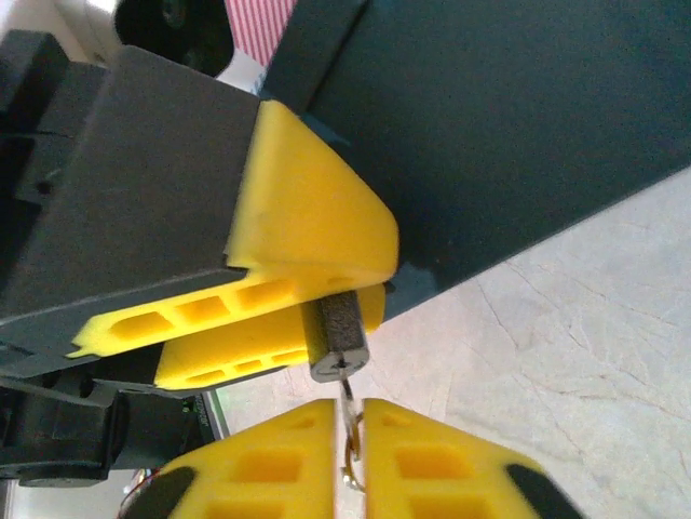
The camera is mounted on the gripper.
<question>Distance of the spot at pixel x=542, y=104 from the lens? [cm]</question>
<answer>~7.3 centimetres</answer>
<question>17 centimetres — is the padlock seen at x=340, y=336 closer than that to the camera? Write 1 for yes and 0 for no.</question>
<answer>1</answer>
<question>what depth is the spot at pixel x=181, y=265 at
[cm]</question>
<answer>~6.6 centimetres</answer>
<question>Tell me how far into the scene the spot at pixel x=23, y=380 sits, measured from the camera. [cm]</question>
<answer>~8.9 centimetres</answer>
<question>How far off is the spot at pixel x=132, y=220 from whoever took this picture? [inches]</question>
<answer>~2.7 inches</answer>
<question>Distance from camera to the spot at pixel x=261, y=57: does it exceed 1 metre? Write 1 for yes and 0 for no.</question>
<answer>0</answer>
